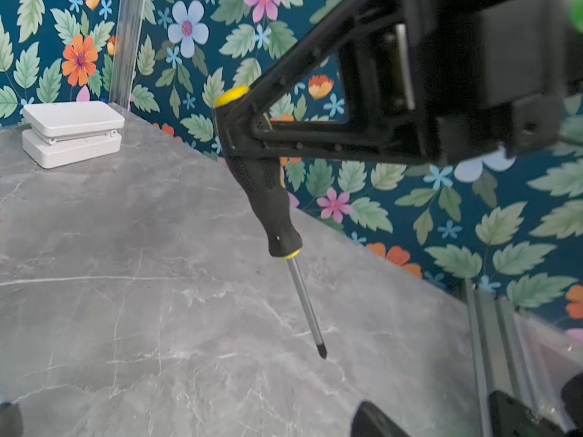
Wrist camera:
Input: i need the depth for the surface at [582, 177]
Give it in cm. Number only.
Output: 56.3
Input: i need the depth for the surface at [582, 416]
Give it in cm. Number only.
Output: 32.1
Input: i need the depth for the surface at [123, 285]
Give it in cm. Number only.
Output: 33.6
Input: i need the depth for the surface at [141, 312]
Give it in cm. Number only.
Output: 32.3
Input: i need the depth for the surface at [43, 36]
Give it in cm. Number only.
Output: 46.3
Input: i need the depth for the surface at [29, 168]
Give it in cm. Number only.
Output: 40.0
